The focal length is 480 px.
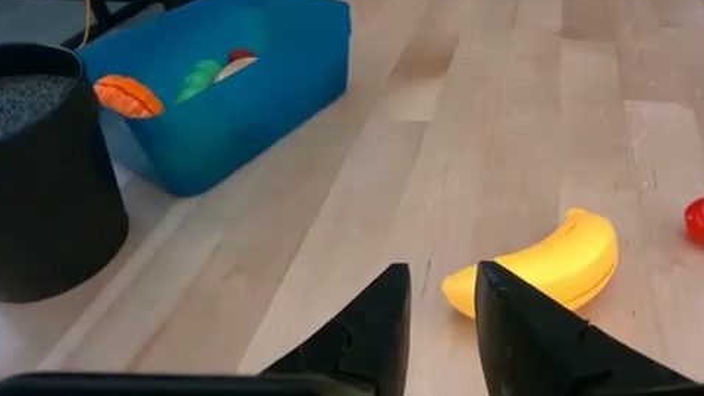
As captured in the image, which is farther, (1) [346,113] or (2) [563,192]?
(1) [346,113]

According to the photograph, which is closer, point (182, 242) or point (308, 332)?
point (308, 332)

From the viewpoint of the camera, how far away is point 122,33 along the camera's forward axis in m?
0.36

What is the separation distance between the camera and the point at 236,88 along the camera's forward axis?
298 mm

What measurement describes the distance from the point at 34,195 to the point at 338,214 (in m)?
0.15

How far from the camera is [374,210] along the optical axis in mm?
289

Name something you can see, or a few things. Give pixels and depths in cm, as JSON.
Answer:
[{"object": "banana", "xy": [543, 266], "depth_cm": 20.5}, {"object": "dark pot", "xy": [8, 170], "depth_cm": 21.0}]

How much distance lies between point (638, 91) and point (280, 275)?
0.31 meters

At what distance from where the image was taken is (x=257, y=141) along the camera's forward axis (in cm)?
33.5

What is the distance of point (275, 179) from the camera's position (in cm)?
32.1

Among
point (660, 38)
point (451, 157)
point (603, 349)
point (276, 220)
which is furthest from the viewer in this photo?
point (660, 38)

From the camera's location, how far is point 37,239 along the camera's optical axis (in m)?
0.24

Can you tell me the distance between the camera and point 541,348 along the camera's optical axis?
0.210 ft

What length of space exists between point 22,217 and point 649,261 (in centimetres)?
30.7

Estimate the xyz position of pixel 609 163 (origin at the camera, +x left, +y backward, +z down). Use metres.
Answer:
(-0.168, -0.296, -0.023)

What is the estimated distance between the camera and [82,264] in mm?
266

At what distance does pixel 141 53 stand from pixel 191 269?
193mm

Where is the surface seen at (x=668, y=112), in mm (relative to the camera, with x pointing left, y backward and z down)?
(-234, -331, -64)
